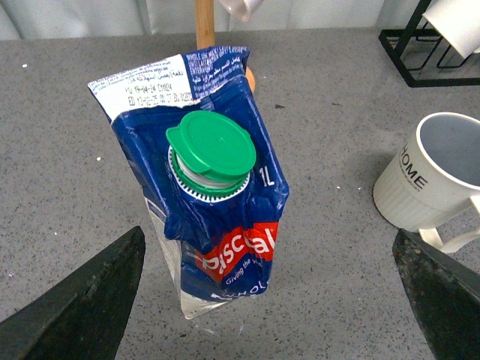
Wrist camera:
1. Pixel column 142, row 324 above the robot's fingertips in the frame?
no
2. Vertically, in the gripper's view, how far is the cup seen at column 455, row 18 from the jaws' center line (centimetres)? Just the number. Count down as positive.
-6.1
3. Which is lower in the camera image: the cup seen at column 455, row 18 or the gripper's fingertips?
the gripper's fingertips
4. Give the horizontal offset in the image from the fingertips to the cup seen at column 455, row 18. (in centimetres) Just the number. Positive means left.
-25.2
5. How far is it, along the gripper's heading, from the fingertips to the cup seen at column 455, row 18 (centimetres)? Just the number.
33.3
